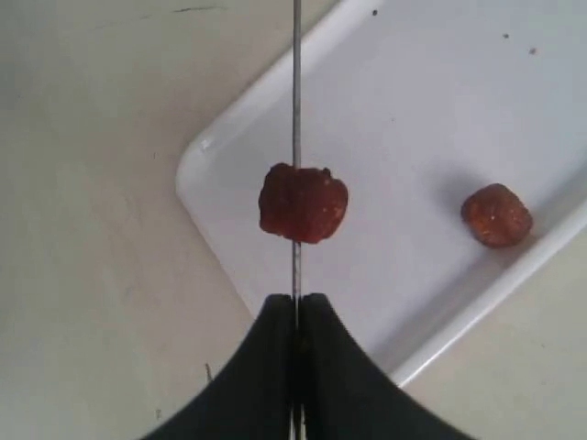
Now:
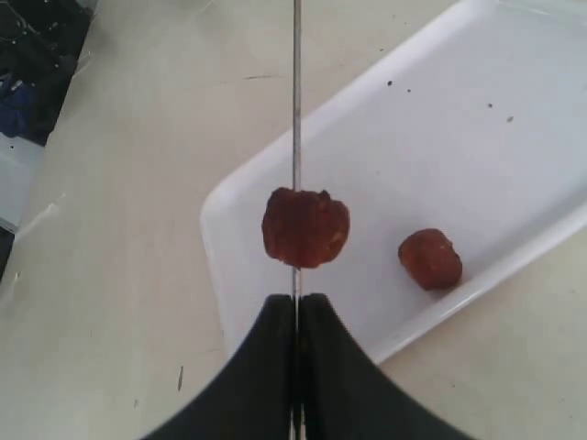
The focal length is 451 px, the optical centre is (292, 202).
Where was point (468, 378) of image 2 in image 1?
[558, 336]
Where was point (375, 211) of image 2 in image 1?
[402, 164]
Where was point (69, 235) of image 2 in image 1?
out of view
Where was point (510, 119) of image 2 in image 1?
[533, 51]
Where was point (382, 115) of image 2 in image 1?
[377, 51]
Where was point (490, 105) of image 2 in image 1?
[506, 36]
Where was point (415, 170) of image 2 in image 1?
[437, 114]
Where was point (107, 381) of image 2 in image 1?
[109, 388]
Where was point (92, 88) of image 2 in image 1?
out of view
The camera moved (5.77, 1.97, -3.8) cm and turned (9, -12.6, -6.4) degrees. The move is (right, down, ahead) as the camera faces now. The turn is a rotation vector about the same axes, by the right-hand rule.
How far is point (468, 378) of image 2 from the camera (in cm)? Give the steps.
Match in image 1: (558, 336)
Lens distortion: small
Corrected for the turn = (558, 336) rotated by (-9, 12.6, 6.4) degrees = (717, 496)
Shift in x = 717 - 468 = 249 px
Pixels from centre = 717 - 292 = 425 px
Depth = (focal length * move right - pixels from centre * move ahead) / shift = (451 * 5.77 - 425 * (-3.8)) / 249 = (2602.27 - (-1615)) / 249 = 4217.27 / 249 = 16.9 cm
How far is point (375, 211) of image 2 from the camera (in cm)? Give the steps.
Match in image 1: (402, 164)
Lens distortion: small
Corrected for the turn = (402, 164) rotated by (-9, 12.6, 6.4) degrees = (515, 254)
Shift in x = 515 - 375 = 140 px
Pixels from centre = 515 - 292 = 223 px
Depth = (focal length * move right - pixels from centre * move ahead) / shift = (451 * 5.77 - 223 * (-3.8)) / 140 = (2602.27 - (-847.4)) / 140 = 3449.67 / 140 = 24.6 cm
